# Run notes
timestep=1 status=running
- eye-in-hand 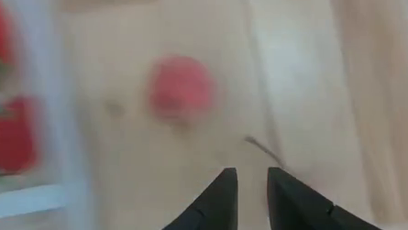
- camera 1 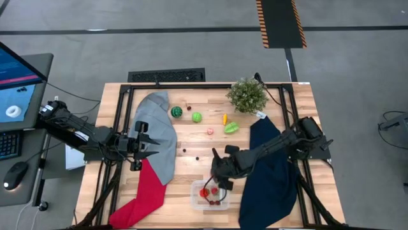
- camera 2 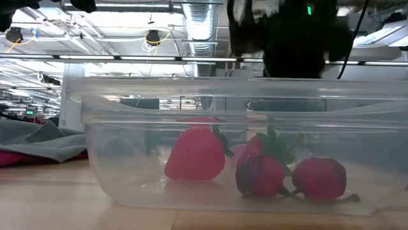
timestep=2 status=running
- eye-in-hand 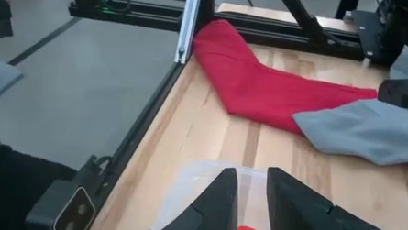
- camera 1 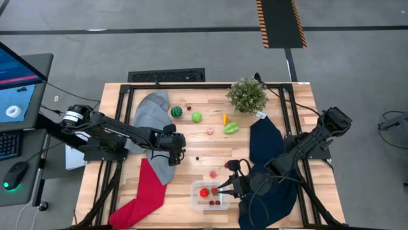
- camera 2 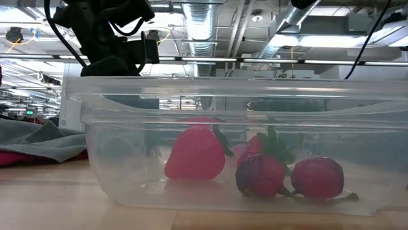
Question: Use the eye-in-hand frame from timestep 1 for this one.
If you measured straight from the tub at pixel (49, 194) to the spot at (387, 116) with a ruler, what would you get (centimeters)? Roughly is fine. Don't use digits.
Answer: Eighteen centimetres.

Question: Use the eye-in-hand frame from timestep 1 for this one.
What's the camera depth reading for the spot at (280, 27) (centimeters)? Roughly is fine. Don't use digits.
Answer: Fifteen centimetres.

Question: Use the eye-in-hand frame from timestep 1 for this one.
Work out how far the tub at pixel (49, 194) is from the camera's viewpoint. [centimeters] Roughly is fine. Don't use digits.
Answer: Fifteen centimetres.

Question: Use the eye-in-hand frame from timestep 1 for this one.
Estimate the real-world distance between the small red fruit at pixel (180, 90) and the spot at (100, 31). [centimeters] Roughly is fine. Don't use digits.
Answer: Five centimetres.

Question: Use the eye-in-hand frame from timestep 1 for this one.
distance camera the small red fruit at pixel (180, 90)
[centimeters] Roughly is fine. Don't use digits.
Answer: Thirteen centimetres.

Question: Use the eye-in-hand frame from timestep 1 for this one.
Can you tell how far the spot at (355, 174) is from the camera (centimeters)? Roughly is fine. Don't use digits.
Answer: Fifteen centimetres.

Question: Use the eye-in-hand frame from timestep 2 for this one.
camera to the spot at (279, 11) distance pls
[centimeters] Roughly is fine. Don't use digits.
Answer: Sixty-seven centimetres.

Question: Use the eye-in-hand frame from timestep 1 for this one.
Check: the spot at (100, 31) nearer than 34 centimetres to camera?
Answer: Yes.

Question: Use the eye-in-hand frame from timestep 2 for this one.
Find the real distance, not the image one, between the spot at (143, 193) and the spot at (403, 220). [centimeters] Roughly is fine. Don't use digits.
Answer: Twenty-seven centimetres.

